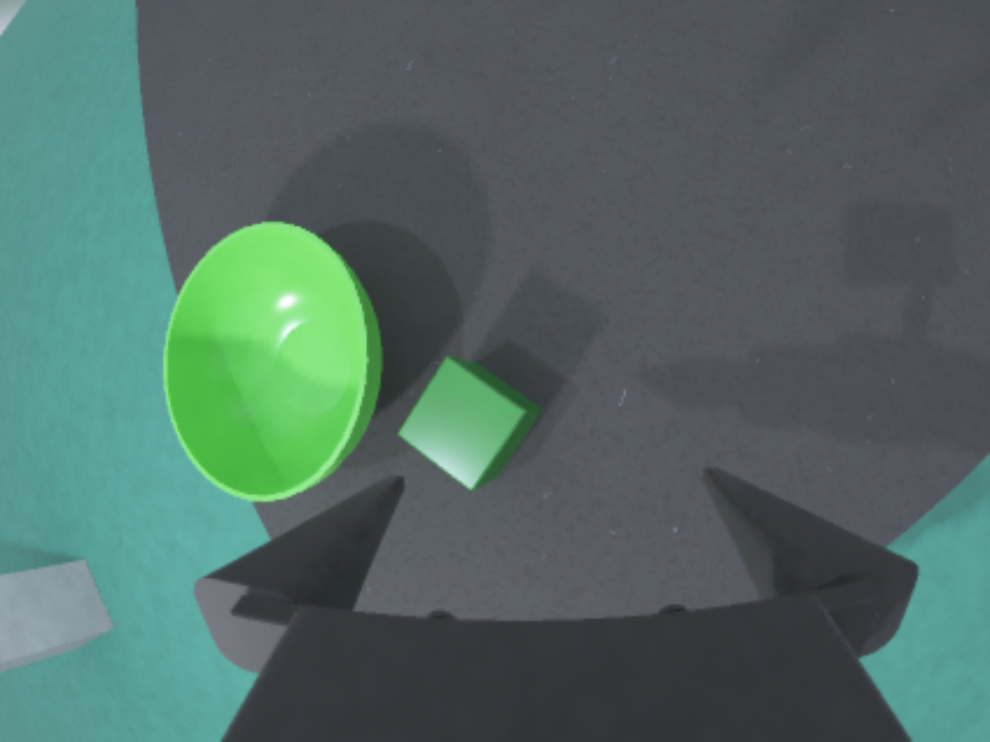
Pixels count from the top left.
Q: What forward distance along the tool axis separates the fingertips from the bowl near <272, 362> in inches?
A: 6.9 inches
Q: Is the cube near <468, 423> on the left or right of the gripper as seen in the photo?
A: left
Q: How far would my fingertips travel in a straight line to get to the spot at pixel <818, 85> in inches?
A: 12.1 inches
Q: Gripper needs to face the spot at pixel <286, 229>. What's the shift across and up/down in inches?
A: 5.7 inches left, then 2.9 inches up
